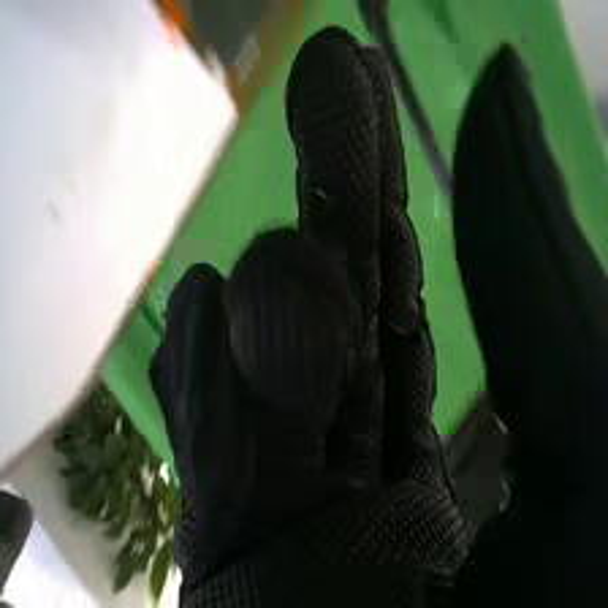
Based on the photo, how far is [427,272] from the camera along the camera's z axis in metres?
1.183

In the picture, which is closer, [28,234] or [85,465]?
[28,234]

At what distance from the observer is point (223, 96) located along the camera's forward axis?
28.9 centimetres

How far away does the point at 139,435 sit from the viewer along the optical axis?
2635mm

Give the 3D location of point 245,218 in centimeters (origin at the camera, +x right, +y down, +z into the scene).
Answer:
(-24.7, -18.9, 124.0)

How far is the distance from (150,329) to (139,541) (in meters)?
1.866

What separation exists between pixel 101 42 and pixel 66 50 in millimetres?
14

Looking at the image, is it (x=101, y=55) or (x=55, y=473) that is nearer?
(x=101, y=55)

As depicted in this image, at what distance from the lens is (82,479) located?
2492mm

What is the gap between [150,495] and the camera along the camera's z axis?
104.55 inches

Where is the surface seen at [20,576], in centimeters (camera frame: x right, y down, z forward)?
(-210.1, 113.6, 224.1)

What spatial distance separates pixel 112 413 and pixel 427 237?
2611mm

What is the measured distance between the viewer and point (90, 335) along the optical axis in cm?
31.4

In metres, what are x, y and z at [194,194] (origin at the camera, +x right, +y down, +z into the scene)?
(-0.138, -0.074, 0.375)

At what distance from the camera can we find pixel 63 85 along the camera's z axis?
0.128 metres

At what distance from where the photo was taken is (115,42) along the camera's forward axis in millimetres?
137

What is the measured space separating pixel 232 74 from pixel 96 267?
0.478ft

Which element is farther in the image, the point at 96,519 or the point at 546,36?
the point at 96,519

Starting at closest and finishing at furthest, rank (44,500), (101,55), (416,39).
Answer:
(101,55) < (416,39) < (44,500)

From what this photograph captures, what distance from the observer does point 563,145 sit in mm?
1134

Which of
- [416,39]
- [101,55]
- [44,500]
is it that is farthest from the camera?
[44,500]

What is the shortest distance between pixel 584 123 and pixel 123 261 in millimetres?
1527

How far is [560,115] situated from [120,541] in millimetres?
3311
